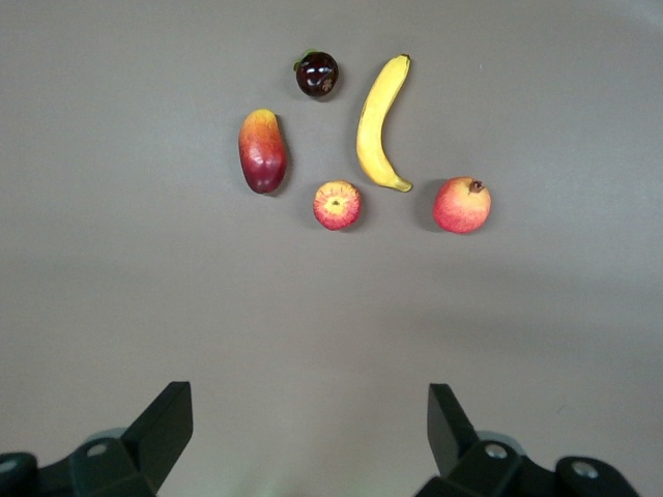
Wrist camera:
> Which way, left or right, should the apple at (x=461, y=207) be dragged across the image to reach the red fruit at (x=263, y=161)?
left
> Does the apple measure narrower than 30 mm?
nope
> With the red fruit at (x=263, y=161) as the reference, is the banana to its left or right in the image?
right
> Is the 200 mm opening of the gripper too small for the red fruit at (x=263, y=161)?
nope
